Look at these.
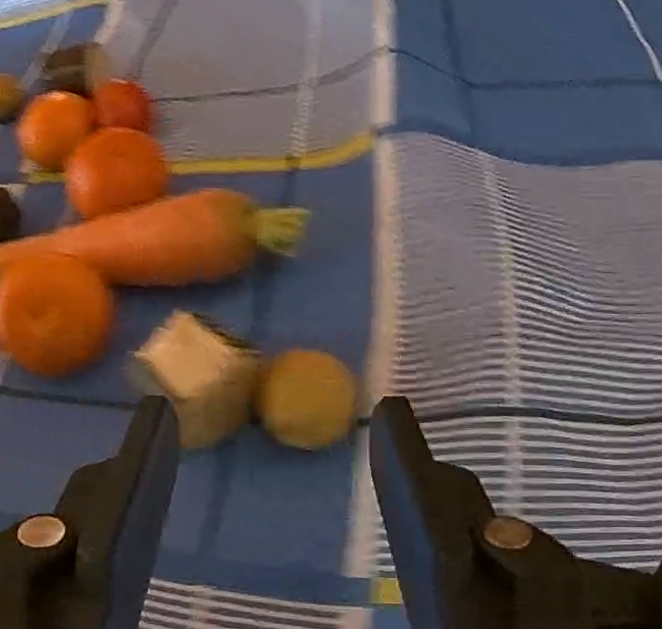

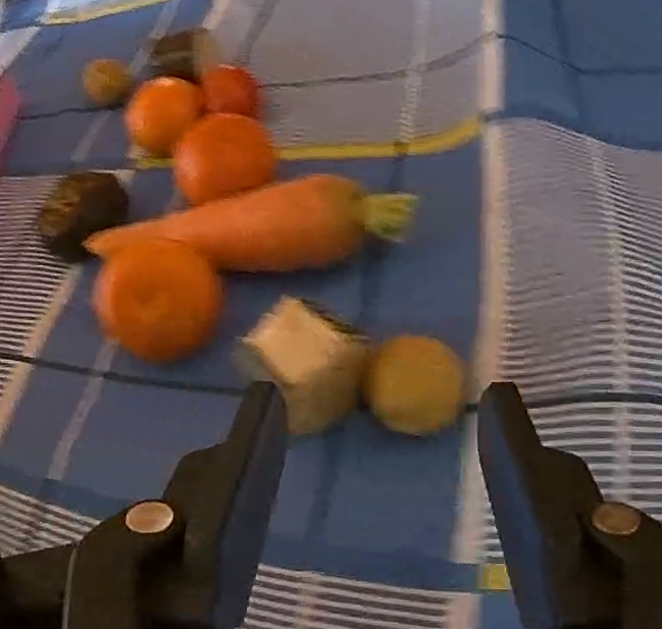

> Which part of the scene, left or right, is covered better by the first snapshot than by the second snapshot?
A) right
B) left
A
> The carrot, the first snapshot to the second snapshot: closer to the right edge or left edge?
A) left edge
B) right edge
B
